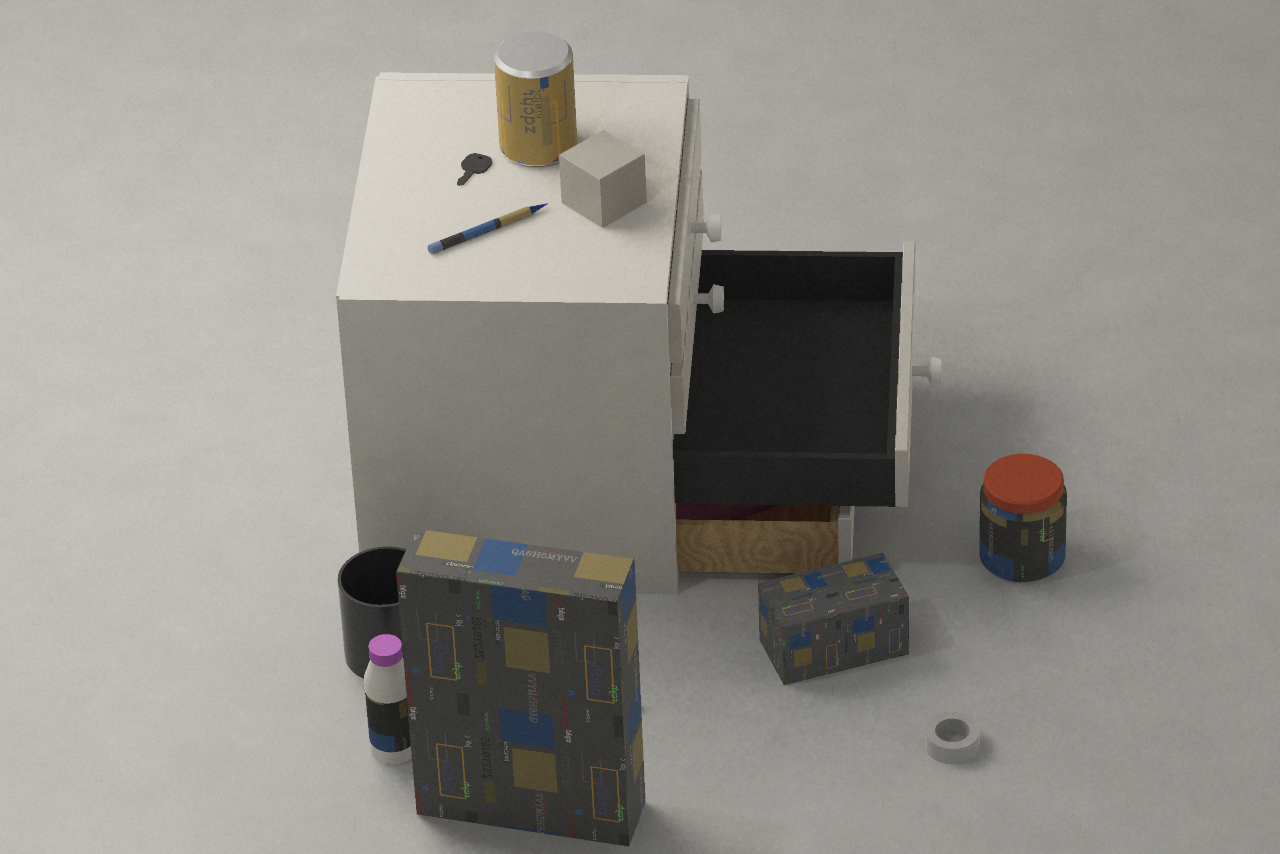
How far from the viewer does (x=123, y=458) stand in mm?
5021

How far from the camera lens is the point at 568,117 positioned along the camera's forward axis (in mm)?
4763

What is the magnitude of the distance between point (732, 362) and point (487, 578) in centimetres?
61.2

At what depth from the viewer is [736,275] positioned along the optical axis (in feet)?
16.424

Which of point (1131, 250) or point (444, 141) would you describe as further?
point (1131, 250)

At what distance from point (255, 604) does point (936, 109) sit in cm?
104.2

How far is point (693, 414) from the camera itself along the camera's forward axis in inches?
192.34

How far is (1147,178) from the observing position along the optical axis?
532.6cm

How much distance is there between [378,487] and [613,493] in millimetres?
222

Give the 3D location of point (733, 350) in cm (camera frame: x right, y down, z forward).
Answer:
(9.2, -7.5, 496.1)

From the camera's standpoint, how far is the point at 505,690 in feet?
14.696

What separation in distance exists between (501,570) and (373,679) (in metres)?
0.245

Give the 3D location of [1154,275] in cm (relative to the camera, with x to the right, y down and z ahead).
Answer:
(52.8, -15.5, 519.5)

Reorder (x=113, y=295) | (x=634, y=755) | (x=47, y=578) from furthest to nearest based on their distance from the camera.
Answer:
(x=113, y=295) → (x=47, y=578) → (x=634, y=755)

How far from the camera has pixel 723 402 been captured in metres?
4.898

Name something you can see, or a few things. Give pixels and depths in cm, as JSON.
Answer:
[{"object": "jar", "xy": [1023, 518], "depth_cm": 477.3}, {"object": "box", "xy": [833, 618], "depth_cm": 469.3}]

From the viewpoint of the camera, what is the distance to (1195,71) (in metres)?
5.475

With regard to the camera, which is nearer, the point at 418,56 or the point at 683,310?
the point at 683,310
